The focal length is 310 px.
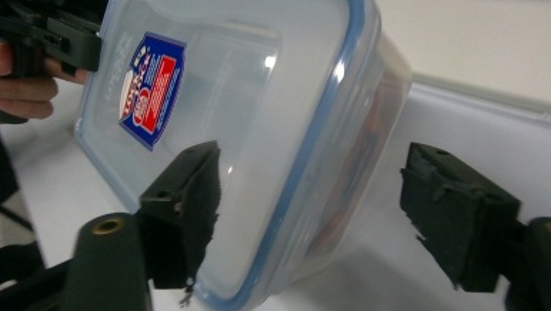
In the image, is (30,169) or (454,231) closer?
(454,231)

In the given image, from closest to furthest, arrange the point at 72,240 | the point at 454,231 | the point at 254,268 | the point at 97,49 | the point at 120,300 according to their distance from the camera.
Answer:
the point at 120,300 → the point at 454,231 → the point at 254,268 → the point at 97,49 → the point at 72,240

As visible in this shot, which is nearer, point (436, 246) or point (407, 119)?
point (436, 246)

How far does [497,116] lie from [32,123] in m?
0.469

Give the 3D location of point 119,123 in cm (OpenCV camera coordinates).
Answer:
(-9.8, -2.0, 19.5)

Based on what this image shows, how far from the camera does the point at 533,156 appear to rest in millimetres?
147

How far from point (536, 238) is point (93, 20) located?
0.315 m

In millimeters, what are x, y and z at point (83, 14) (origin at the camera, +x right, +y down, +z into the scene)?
(-164, -121, 265)

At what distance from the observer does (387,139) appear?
17.8 centimetres

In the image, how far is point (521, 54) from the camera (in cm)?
16.3

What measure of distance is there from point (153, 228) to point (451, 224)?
0.241ft

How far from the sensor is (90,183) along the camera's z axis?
0.269m

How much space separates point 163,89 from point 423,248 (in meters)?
0.156

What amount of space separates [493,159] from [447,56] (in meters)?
0.068

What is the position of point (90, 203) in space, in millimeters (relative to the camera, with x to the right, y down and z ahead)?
(-151, 39, 255)

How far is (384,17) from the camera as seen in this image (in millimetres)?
221

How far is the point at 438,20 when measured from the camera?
199 mm

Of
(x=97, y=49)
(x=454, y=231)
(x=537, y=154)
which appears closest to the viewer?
(x=454, y=231)

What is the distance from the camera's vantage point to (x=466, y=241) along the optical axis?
0.074 metres

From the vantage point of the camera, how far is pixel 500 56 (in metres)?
0.168

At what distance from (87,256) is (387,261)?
0.129 metres

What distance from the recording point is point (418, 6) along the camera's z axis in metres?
0.213

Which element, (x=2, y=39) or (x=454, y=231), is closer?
(x=454, y=231)
